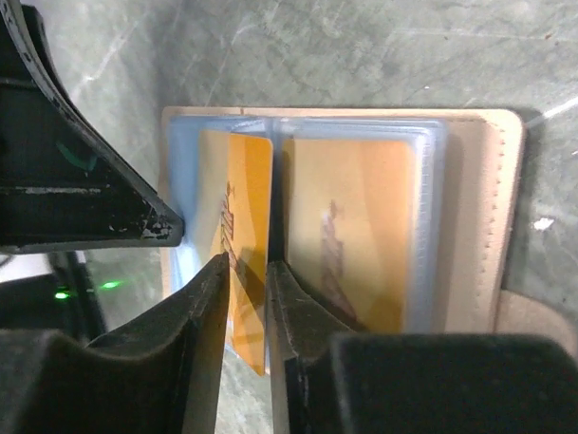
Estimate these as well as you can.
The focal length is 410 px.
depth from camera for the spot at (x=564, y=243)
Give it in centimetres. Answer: Estimated at 9.0 centimetres.
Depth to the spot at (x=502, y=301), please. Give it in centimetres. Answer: The spot at (x=502, y=301) sits about 10.1 centimetres away.
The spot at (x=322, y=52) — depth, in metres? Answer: 0.131 metres.
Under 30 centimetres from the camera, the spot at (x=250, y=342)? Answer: yes
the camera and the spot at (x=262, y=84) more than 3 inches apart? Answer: yes
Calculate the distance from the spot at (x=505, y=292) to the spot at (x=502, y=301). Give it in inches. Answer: Looks like 0.1 inches.
